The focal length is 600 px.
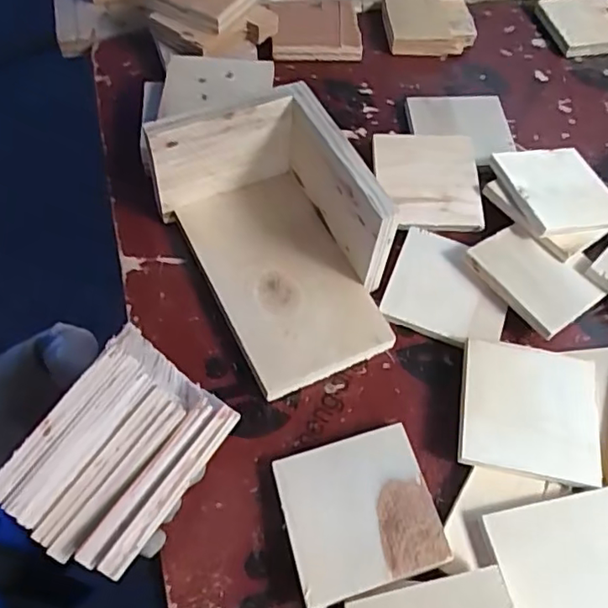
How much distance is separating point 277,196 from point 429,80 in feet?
0.778

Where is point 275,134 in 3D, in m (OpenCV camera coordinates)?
(-0.022, -0.130, 0.458)

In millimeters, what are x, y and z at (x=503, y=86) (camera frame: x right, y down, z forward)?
(204, -223, 611)

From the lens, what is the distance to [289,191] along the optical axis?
48.9 cm

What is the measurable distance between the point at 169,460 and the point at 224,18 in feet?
1.320

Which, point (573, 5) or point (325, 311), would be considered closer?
point (325, 311)

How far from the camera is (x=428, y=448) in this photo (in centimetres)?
40.3

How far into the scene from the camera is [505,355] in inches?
16.57

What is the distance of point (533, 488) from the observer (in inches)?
15.18

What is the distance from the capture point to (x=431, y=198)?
503mm

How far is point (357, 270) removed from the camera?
17.79 inches

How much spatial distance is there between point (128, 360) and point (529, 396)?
27.0cm

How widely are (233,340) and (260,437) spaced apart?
0.071m

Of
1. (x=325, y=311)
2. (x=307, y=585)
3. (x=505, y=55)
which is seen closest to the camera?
(x=307, y=585)

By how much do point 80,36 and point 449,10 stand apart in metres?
0.376

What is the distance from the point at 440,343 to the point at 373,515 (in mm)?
143

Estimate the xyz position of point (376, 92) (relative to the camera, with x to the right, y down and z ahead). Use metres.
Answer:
(0.070, -0.204, 0.577)

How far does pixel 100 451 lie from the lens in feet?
0.925

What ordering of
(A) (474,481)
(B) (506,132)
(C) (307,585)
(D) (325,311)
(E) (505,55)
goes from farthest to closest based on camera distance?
(E) (505,55), (B) (506,132), (D) (325,311), (A) (474,481), (C) (307,585)

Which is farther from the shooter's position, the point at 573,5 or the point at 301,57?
the point at 573,5

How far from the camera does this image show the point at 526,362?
1.372 feet

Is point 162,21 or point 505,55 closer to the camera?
point 162,21

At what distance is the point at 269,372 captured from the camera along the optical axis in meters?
0.402
